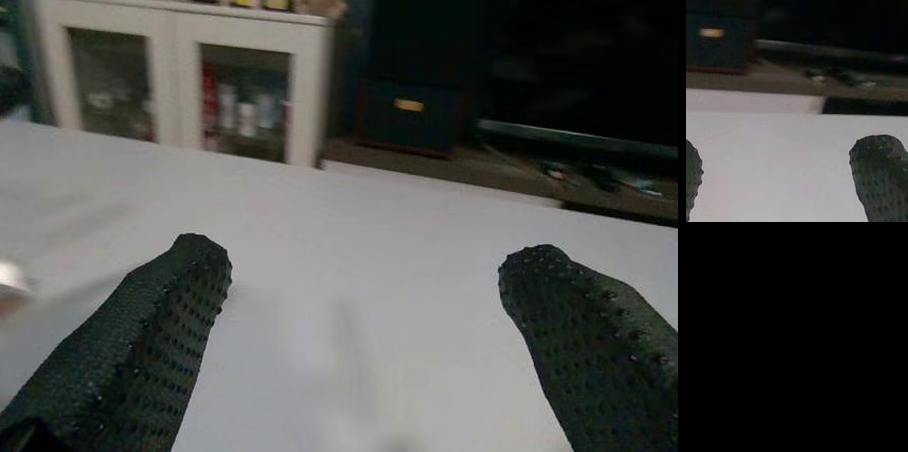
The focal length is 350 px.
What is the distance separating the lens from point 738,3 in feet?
3.04

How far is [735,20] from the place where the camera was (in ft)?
3.10

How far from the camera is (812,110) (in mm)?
1125

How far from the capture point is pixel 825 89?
3.607 ft

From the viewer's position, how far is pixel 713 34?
3.084ft

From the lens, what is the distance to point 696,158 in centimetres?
9.9

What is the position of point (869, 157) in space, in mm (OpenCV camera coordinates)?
(19, 13, 97)

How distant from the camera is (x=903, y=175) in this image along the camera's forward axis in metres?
0.08

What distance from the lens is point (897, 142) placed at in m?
0.09

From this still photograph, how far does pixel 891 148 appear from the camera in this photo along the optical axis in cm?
9.0

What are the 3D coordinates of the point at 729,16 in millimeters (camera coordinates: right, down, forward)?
(-183, -253, 934)
